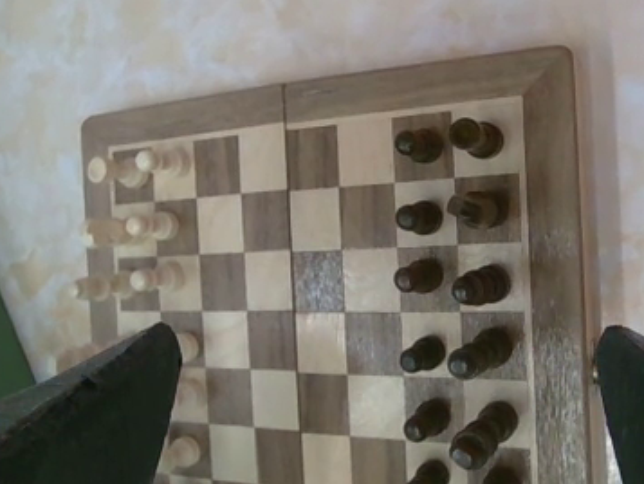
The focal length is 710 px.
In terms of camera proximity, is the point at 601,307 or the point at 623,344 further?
the point at 601,307

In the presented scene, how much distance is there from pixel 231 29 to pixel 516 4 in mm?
165

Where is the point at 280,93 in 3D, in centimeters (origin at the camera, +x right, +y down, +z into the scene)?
(-2.0, -7.5, 36.4)

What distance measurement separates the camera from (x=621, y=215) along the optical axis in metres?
0.31

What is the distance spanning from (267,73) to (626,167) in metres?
0.20

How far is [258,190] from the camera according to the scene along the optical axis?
372 mm

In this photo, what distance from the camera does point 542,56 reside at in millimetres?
298

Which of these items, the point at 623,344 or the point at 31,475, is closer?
the point at 31,475

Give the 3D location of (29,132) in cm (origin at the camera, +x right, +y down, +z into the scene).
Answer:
(-19.2, -7.3, 49.4)

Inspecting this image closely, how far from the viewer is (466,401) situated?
319mm

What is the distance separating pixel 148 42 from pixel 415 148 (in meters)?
0.21

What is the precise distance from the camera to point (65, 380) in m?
0.11

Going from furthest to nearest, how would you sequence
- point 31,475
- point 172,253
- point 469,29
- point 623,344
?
point 172,253
point 469,29
point 623,344
point 31,475

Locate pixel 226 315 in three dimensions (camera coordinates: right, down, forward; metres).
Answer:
(-0.050, 0.039, 0.384)

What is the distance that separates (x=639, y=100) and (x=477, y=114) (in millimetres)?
73

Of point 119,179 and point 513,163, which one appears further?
point 119,179

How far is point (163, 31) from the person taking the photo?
0.43 meters

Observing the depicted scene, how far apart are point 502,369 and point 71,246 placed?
29.9cm

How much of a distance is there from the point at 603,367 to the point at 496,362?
162 mm

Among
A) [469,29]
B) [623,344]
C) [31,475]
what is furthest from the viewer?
[469,29]

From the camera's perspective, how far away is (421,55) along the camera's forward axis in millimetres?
353

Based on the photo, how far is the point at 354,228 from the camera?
34.5cm

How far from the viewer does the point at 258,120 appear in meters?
0.37
